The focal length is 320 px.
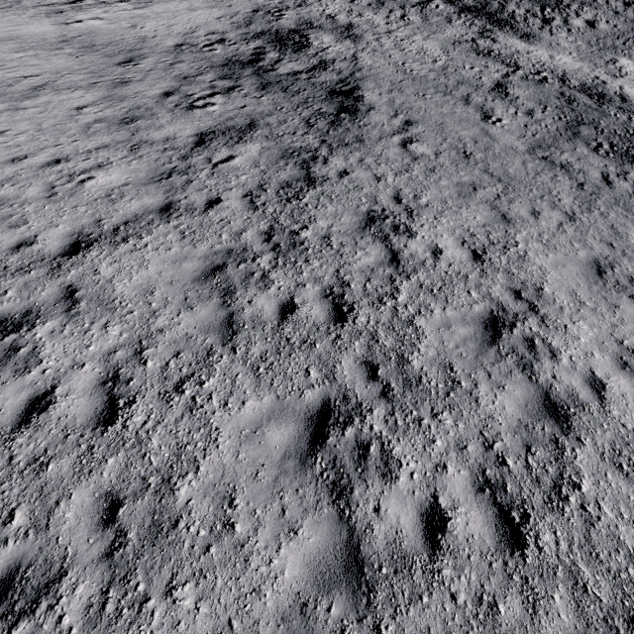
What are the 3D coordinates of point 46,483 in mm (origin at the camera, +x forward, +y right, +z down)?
(4047, -3459, 2131)

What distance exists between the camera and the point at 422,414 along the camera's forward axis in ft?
16.7

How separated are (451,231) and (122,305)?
7909 mm

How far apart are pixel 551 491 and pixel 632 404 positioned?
2.59 meters

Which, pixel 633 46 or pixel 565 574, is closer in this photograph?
pixel 565 574

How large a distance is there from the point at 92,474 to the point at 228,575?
2190 mm

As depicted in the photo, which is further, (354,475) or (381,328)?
(381,328)

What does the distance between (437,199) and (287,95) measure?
8.85 m

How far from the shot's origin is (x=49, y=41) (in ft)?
52.1

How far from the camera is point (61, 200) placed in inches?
308

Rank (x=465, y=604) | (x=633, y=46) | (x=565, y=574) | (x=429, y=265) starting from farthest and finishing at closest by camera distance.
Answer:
(x=633, y=46) → (x=429, y=265) → (x=565, y=574) → (x=465, y=604)

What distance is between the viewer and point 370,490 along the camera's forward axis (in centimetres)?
432

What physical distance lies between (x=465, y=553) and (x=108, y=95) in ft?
56.7

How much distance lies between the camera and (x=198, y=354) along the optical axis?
543 cm

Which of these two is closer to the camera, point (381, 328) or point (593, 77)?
point (381, 328)

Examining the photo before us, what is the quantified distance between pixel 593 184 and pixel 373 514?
12932 millimetres

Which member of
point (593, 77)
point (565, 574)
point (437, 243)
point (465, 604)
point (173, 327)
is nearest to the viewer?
point (465, 604)

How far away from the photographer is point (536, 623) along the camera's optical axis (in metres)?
3.61

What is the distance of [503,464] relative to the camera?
470 cm

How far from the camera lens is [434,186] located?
389 inches

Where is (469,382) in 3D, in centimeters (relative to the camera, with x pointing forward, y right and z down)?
(554, 266, 115)

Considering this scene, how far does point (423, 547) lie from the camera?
13.0 ft

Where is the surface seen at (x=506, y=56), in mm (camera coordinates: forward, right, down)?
(18688, 11183, -15330)
